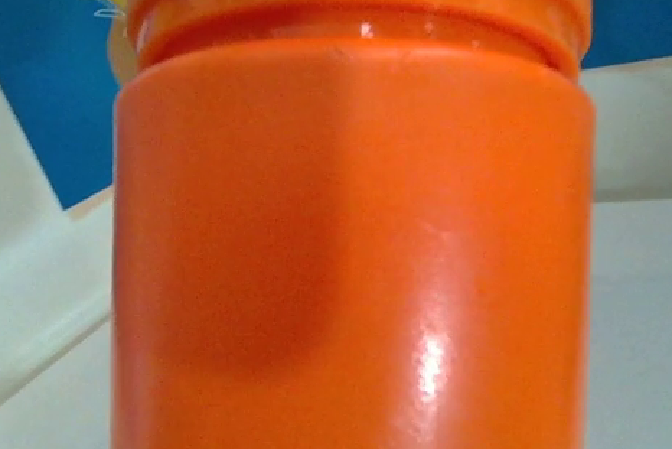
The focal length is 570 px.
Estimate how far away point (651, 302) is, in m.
0.429
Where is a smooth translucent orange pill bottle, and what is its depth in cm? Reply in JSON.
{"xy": [356, 126], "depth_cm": 5.0}
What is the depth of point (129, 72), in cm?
70.3
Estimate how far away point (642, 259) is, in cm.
48.5
